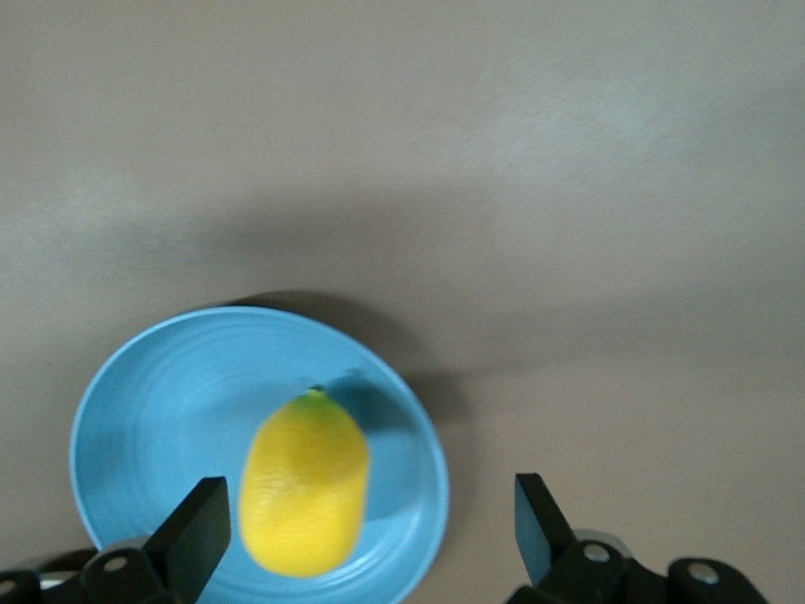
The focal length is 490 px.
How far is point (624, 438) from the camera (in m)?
0.261
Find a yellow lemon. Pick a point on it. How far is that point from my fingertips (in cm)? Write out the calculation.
Where the fingertips would meet: at (373, 481), depth ≈ 16.4 cm
Yellow lemon: at (306, 483), depth ≈ 21.1 cm
Forward = object depth − fingertip depth = 21.1 − 16.4 = 4.7 cm
Right of the fingertips ≈ -3.2 cm
Down from the fingertips ≈ 1.8 cm
Straight-line distance = √(forward² + right² + down²) = √(4.7² + (-3.2)² + 1.8²) = 6.0 cm
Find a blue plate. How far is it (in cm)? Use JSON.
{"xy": [151, 402], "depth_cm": 26.0}
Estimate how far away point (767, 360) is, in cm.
24.6
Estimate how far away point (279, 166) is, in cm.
24.0
